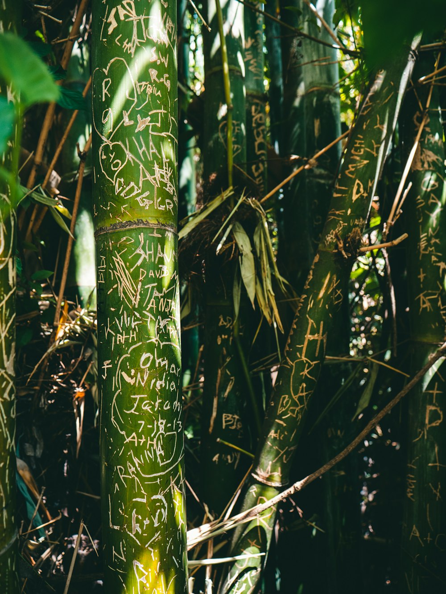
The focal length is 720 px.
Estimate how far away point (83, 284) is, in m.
1.243
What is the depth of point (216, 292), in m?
1.113
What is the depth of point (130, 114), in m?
0.856
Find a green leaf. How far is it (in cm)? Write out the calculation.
Location: (245, 260)
Edge pixels: (237, 221), (253, 306)
Span in pixels = sqrt((253 - 237)^2 + (306 - 221)^2) = 86 px
Actual span ≈ 13.0 cm
Distance from the camera = focal length * actual span / span in pixels = 720 * 13.0 / 86 = 108.8 cm
